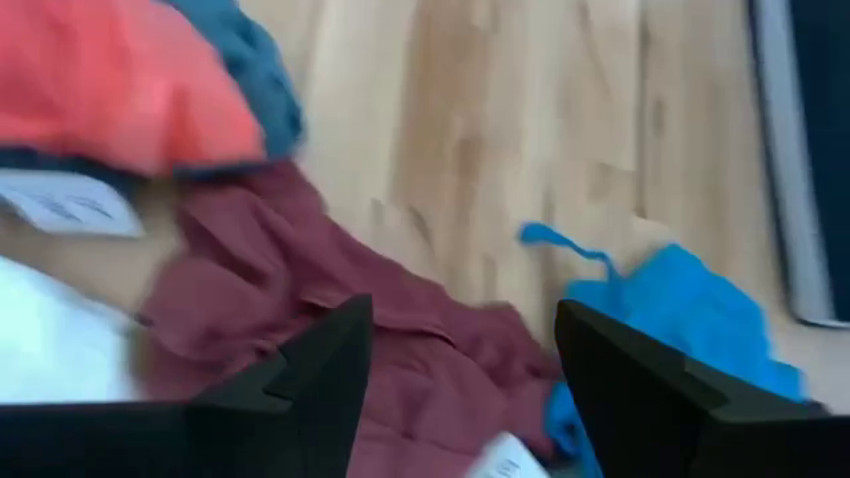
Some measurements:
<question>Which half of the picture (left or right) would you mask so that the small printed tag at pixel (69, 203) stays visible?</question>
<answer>Right</answer>
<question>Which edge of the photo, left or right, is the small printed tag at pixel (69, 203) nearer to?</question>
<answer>Left</answer>
